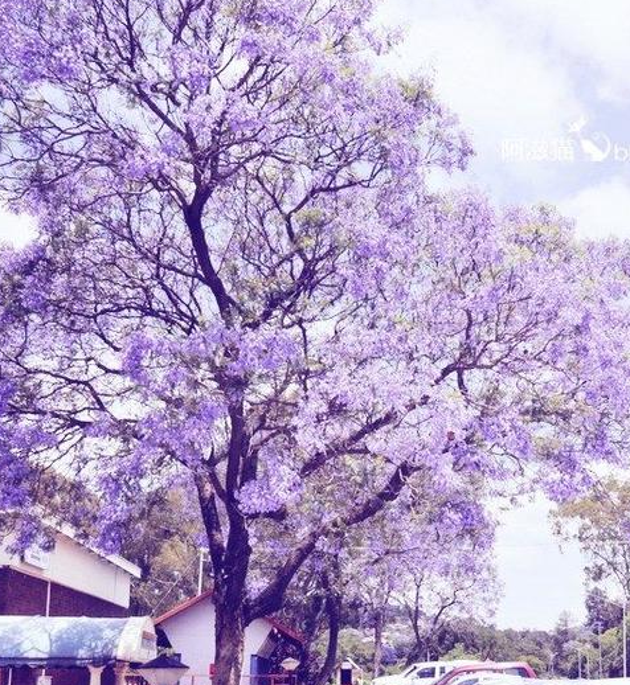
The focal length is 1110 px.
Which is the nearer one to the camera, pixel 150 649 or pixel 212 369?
pixel 212 369

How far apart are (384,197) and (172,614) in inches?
924

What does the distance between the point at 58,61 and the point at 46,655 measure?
33.3ft

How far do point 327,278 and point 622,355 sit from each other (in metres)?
4.86

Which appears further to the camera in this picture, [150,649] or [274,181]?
[150,649]

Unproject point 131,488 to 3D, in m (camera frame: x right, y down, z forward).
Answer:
(-2.89, 2.30, 17.41)

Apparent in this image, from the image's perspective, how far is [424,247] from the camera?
17.7 meters

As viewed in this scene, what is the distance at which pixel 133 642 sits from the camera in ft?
65.3

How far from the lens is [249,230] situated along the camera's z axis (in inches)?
737

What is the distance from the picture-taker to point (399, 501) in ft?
62.9

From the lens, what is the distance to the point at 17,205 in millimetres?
16644

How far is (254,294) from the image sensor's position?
1681 centimetres

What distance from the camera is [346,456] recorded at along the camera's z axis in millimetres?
18260

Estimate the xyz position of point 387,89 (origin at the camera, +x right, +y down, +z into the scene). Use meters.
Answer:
(1.08, -3.80, 16.51)

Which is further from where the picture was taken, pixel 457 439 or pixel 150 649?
pixel 150 649

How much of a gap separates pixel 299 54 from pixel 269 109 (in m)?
1.00

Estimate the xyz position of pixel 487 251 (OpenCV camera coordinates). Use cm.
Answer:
(268, -141, 1724)

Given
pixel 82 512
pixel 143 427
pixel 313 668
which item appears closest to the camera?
pixel 143 427

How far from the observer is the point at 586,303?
57.3 feet

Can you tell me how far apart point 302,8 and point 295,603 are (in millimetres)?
28985

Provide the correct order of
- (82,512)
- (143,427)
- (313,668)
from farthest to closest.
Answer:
(313,668)
(82,512)
(143,427)

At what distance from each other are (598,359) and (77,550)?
16.1 m

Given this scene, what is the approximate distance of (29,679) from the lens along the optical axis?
22.2 m
